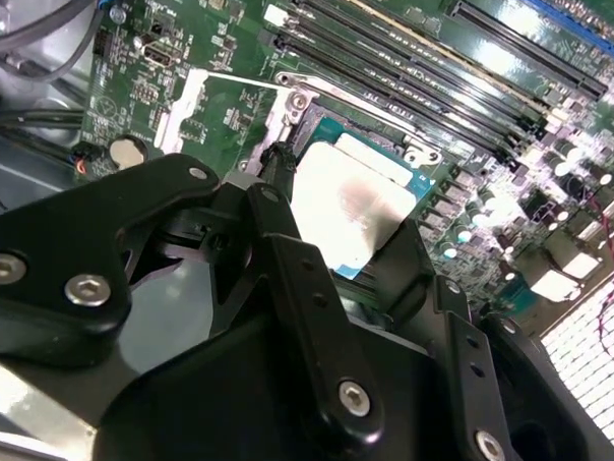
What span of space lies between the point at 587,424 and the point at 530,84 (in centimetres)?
17.5

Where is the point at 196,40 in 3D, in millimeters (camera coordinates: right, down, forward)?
(-57, -98, 206)

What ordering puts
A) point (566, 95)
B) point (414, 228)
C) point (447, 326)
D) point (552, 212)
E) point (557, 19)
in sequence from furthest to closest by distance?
point (552, 212), point (566, 95), point (557, 19), point (414, 228), point (447, 326)

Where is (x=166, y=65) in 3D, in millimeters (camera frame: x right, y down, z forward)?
(-71, -83, 203)

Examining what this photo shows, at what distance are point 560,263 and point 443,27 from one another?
6.02 inches

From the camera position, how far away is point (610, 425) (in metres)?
0.20

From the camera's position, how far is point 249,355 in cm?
7.1

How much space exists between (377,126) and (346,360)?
0.578 ft

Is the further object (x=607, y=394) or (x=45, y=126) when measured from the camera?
(x=45, y=126)

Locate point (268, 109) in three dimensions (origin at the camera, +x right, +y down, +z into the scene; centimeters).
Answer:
(-2.1, -6.7, 22.3)

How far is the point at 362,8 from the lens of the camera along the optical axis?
19.1 centimetres

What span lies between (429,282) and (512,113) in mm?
137

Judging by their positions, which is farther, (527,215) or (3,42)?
(527,215)

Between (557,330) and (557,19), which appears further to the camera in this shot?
(557,330)

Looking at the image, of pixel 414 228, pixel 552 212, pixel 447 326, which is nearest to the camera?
pixel 447 326

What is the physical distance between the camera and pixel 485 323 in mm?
119

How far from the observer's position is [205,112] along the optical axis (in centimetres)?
22.6

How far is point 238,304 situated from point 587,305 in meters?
0.23

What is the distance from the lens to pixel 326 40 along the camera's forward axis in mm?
198

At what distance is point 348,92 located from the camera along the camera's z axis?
213 mm

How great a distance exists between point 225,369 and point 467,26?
19.8cm

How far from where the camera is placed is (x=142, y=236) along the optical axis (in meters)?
0.09

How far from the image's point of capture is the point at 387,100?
214mm
